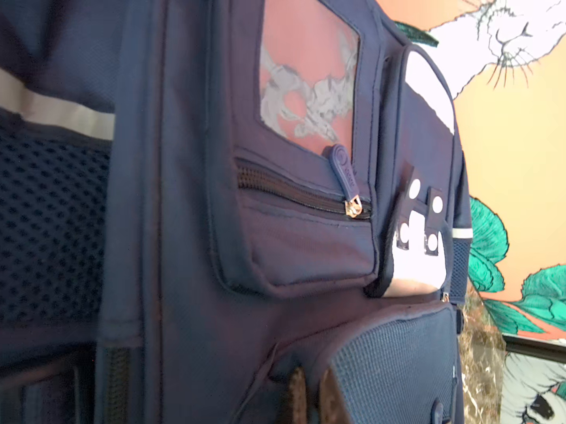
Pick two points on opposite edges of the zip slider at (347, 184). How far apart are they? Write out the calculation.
Real span ≈ 3.9 cm
Opposite edges: (335, 145), (357, 216)
Span in the image = √((357 - 335)² + (216 - 145)²) = 74 px
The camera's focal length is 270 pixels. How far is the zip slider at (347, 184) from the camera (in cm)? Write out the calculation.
Distance from the camera = focal length · real span / span in the image = 270 · 3.9 / 74 = 14.2 cm
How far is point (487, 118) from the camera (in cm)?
29.6
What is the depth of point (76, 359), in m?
0.086
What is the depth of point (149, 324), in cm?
8.7
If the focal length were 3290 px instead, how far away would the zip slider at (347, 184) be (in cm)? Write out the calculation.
Distance from the camera = focal length · real span / span in the image = 3290 · 3.9 / 74 = 173.4 cm
